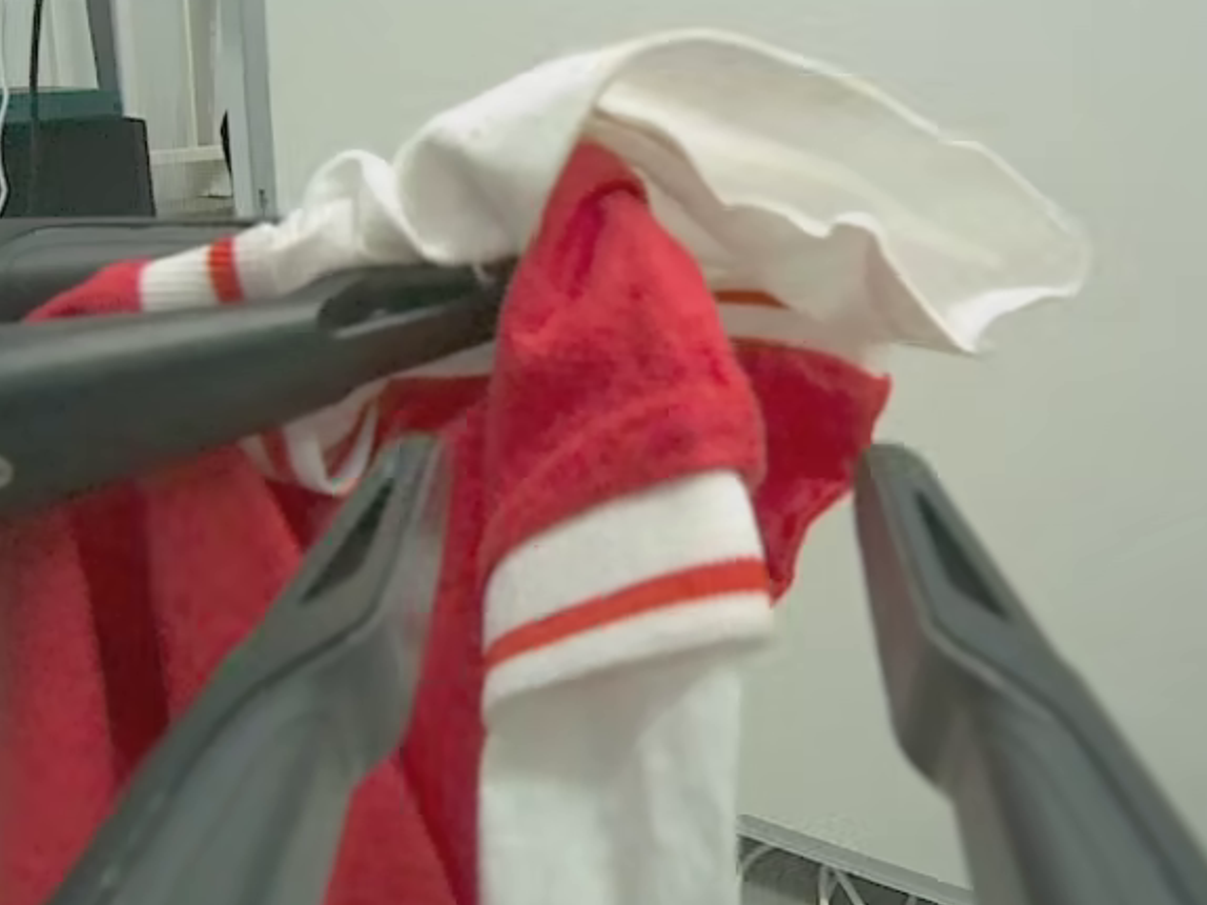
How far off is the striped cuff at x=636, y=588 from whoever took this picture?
0.09 metres.

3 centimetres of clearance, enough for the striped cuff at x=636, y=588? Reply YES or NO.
YES.

